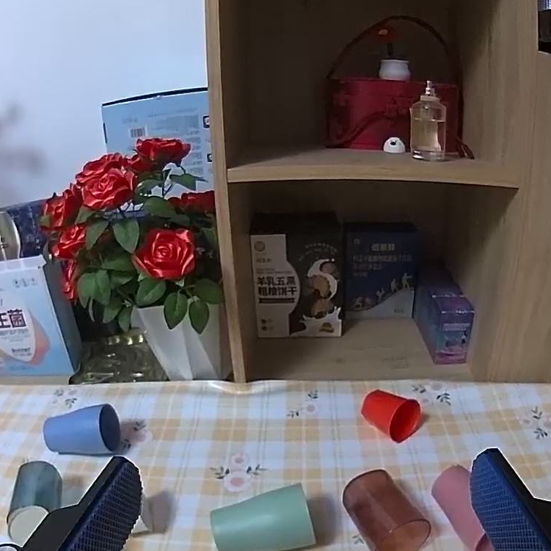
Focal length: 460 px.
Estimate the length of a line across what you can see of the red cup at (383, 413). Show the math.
Physical size ~ 9.3 cm
Endpoints: (361, 407), (420, 425)
Size in the image = sqrt((420 - 361)**2 + (425 - 407)**2) = 62 px
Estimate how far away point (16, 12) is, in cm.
68.7
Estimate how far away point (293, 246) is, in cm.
84.1
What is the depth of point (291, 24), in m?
0.73
